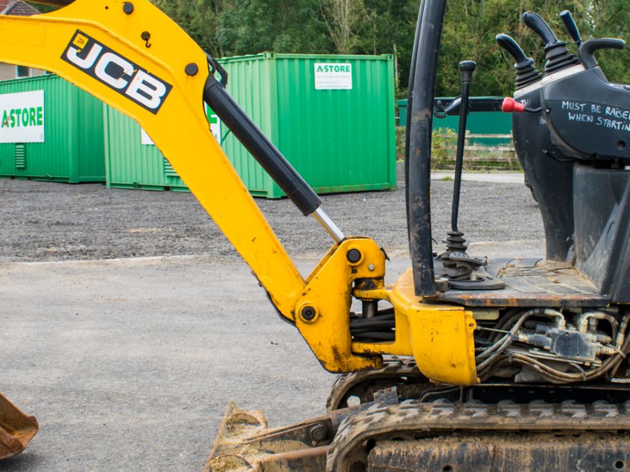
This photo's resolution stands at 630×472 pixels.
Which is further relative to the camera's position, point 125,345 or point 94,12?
point 125,345

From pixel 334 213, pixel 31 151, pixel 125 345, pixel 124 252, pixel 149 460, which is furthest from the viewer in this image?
pixel 31 151

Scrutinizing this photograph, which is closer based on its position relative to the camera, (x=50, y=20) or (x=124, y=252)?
(x=50, y=20)

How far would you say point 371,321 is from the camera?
4162 mm

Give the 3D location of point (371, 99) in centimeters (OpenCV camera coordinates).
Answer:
(112, -273, 1954)

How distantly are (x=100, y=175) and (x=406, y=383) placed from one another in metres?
22.1

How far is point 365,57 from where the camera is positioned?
751 inches

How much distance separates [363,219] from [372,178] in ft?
16.7

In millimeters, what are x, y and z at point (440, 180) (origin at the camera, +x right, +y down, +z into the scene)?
(2932, -1291, 22937)

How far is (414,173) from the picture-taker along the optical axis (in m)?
3.66

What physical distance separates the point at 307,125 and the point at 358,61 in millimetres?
1857

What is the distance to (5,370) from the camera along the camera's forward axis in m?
6.30

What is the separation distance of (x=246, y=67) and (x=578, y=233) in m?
15.2

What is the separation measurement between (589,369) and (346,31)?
36173mm

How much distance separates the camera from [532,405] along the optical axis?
3.83m

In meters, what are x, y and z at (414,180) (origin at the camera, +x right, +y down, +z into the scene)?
(0.37, -0.21, 3.65)

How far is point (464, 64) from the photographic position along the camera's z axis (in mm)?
3889

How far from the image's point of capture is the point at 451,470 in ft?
12.2

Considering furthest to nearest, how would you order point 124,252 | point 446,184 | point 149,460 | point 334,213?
point 446,184
point 334,213
point 124,252
point 149,460

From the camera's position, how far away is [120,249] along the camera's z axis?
12.2 meters

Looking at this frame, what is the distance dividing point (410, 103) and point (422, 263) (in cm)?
61

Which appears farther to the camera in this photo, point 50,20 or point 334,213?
point 334,213

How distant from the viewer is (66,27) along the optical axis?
406 centimetres
